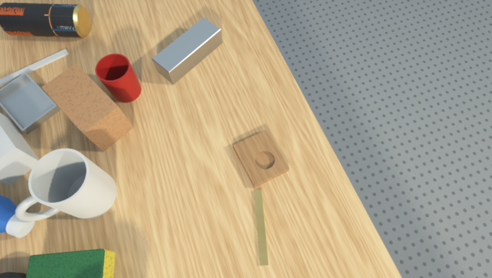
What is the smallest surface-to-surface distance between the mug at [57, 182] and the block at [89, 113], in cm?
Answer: 3.0
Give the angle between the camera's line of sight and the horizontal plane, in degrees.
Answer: 66
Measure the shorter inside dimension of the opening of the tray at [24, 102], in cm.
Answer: 5.5
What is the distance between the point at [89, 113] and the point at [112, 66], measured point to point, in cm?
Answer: 9.9
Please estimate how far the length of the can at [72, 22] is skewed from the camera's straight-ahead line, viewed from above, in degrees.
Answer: 86
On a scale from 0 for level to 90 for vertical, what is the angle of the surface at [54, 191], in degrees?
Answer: 90
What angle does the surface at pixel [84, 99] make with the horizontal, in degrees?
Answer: 0
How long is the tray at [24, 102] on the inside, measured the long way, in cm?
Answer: 8.6
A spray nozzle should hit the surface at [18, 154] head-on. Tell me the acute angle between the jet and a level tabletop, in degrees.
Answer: 0
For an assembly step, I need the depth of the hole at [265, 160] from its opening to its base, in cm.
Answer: 0.5
